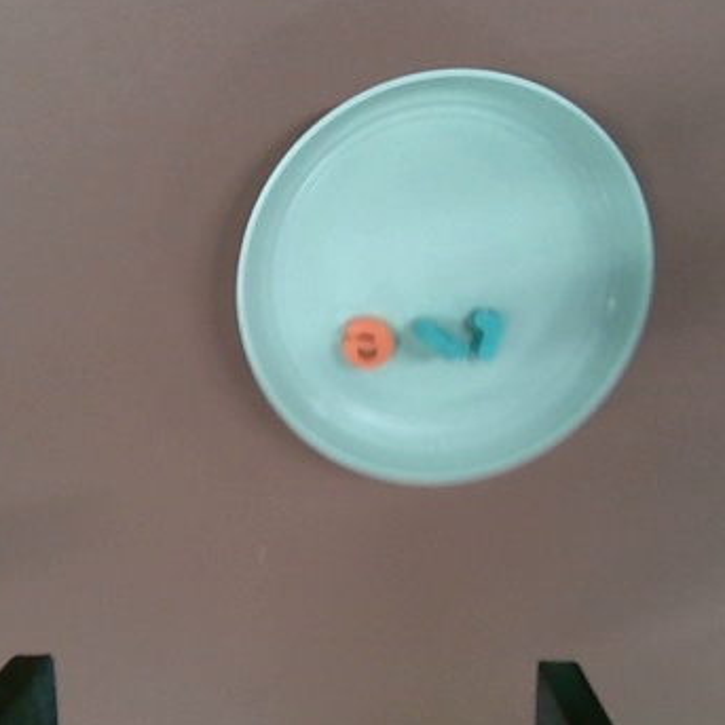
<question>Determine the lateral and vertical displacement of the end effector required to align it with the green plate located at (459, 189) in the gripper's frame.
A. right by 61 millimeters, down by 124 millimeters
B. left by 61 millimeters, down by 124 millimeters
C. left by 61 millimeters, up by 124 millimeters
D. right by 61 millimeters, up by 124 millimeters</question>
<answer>D. right by 61 millimeters, up by 124 millimeters</answer>
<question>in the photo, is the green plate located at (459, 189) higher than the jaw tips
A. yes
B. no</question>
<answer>A. yes</answer>
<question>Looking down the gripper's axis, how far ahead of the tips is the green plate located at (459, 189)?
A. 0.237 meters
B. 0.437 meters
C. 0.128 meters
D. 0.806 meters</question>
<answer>A. 0.237 meters</answer>
